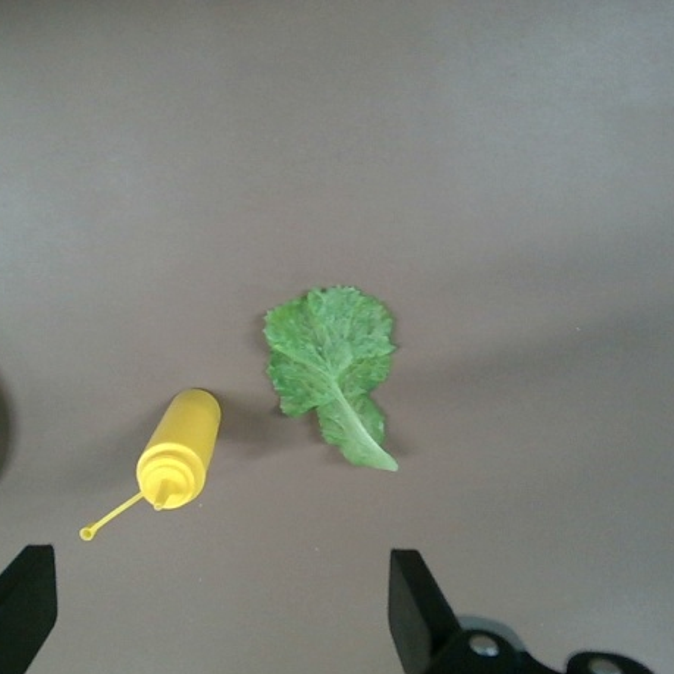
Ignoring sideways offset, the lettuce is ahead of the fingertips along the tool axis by 13.0in.
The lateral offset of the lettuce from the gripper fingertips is 2.8in to the right.
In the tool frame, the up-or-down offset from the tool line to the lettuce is 0.7in up.
